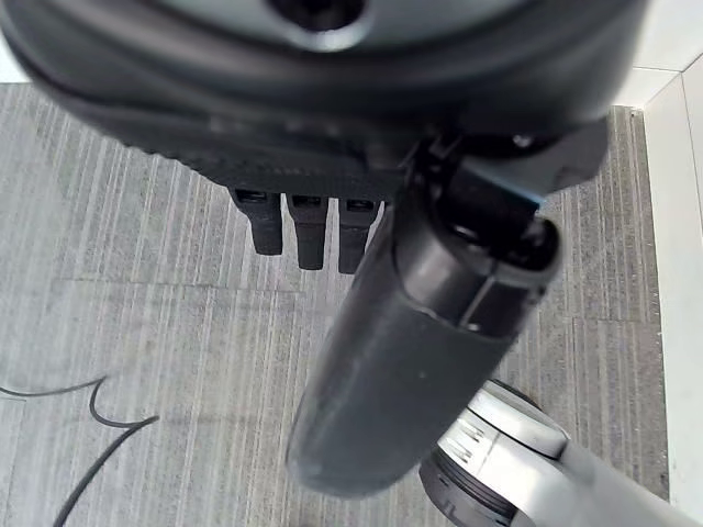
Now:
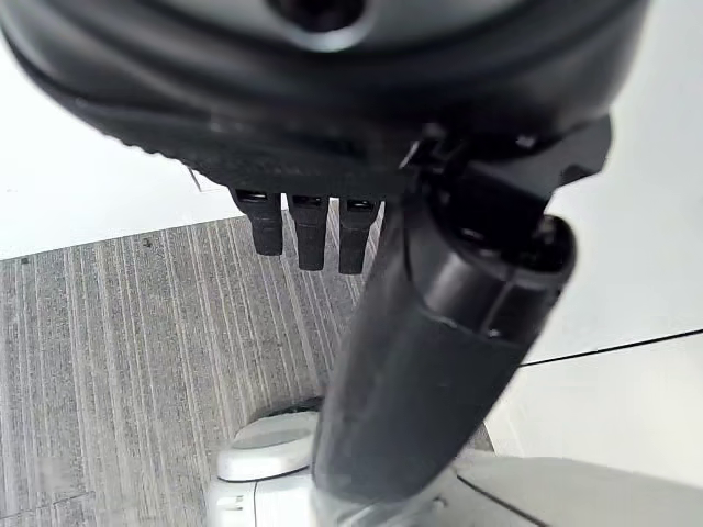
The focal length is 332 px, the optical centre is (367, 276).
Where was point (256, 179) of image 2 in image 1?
on the gripper
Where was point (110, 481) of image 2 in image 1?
[319, 289]
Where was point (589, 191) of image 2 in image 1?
out of view
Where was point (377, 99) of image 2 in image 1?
on the gripper
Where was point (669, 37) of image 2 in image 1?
out of view
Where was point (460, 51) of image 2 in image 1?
on the gripper
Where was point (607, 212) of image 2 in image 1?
out of view
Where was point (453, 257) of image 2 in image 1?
moved
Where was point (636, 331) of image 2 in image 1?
out of view
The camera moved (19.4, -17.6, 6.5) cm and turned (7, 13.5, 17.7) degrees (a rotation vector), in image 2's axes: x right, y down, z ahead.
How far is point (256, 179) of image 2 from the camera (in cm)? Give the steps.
Same point in image 1: it moves with the camera, so can't triangulate
Depth ≈ 7.3 cm
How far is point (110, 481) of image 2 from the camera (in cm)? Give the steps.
Same point in image 1: (319, 289)
Lens distortion: small
Without the rotation = (319, 289) rotated by (-7, -13.5, -17.7) degrees = (248, 360)
Shift in x = 248 - 110 = 138 px
Pixels from centre = 248 - 367 = -119 px
Depth = (focal length × move right - pixels from centre × move ahead) / shift = (332 × 19.4 - (-119) × 6.5) / 138 = (6440.8 - (-773.5)) / 138 = 7214.3 / 138 = 52.3 cm
